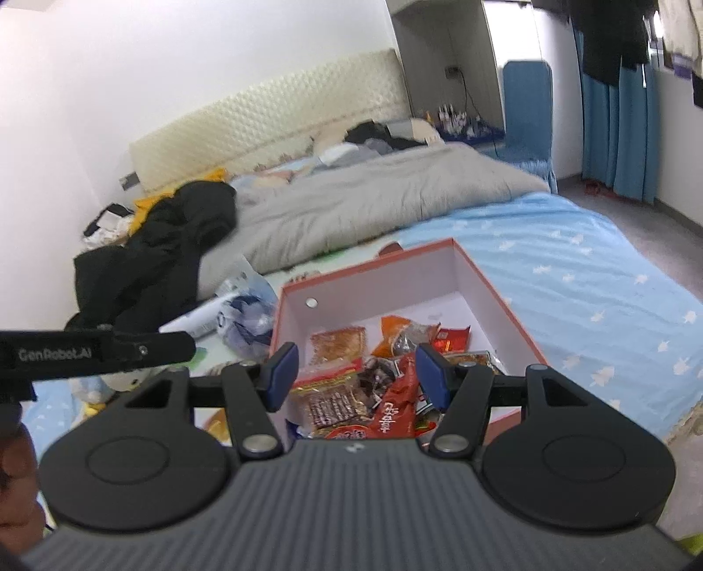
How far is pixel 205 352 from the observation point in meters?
0.616

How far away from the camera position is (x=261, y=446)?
56 millimetres

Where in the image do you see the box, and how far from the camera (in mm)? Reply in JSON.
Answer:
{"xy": [484, 283], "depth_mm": 421}

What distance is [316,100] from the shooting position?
1.732 meters

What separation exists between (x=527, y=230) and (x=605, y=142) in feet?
5.605

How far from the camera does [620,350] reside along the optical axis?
354 millimetres

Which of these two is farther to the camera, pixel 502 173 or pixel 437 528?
pixel 502 173

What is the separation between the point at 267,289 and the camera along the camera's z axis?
0.669 meters

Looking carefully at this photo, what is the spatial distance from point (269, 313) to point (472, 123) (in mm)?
1805

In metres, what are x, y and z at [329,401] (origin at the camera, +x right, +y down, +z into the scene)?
(-0.034, 0.162, 0.388)

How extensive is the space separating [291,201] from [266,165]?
41.64 inches

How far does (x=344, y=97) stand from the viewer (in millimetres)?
1745

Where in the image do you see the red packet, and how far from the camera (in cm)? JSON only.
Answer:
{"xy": [391, 413], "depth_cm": 35.0}

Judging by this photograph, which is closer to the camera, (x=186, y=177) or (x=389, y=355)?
(x=389, y=355)

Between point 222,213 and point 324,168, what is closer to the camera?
point 222,213

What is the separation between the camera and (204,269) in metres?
0.786

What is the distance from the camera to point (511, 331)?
35.9cm

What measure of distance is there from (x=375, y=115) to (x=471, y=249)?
146.6 cm

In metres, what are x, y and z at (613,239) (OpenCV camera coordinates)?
(0.591, -0.076, 0.576)
